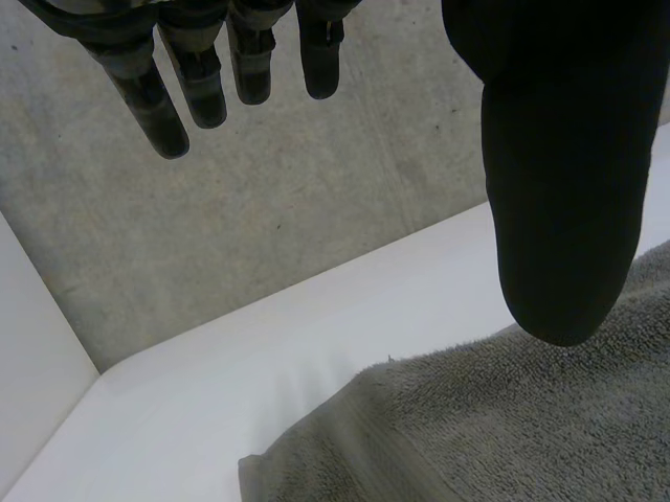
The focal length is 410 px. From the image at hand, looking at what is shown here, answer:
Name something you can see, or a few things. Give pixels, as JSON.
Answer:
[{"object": "towel", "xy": [501, 428]}]

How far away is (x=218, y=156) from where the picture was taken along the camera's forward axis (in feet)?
2.072

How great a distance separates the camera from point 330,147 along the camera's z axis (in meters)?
0.660

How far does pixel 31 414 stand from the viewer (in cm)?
47.0

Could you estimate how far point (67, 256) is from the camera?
24.47 inches

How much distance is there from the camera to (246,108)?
0.624 m

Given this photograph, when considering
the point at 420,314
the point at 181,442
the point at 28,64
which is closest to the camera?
the point at 181,442

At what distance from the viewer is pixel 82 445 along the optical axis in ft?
1.357

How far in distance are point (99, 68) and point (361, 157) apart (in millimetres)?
403

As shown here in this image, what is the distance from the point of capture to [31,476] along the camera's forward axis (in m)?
0.391

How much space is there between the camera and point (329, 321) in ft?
1.572

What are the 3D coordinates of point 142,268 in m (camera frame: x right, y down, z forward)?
(-0.304, 0.022, 0.644)

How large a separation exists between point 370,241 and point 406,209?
8.3cm

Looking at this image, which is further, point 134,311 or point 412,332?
point 134,311

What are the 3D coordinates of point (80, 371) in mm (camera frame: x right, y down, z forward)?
(-376, 173, 599)

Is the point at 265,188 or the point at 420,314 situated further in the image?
the point at 265,188

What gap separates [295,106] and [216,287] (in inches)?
12.42

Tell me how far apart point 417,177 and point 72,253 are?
559mm
